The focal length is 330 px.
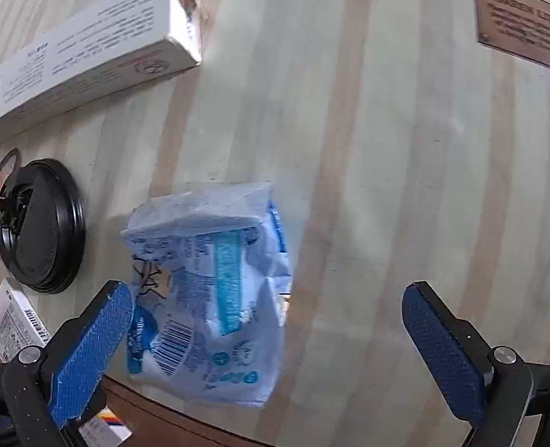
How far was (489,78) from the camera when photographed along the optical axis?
0.451 ft

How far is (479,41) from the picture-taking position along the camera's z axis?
0.14m

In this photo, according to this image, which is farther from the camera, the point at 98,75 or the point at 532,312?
the point at 98,75

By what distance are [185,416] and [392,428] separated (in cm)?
12.2

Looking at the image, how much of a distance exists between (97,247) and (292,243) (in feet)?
0.43

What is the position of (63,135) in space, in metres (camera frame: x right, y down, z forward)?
(-0.157, -0.062, 0.204)

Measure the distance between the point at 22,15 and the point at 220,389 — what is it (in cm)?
38.1

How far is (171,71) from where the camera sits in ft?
0.58

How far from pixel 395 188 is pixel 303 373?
10.4 cm

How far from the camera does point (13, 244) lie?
20.3cm

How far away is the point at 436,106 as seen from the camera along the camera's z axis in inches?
5.73

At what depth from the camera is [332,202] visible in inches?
6.25

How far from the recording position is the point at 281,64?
0.16 meters

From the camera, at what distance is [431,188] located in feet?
0.48

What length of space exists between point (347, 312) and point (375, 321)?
15 millimetres

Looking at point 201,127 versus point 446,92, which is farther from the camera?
point 201,127

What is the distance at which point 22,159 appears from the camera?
0.707 ft

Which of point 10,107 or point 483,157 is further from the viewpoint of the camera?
point 10,107

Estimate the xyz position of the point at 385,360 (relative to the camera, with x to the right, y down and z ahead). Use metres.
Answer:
(0.055, 0.069, 0.149)

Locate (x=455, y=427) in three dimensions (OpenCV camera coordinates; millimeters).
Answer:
(101, 118, 140)

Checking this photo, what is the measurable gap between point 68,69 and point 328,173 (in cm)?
18.1
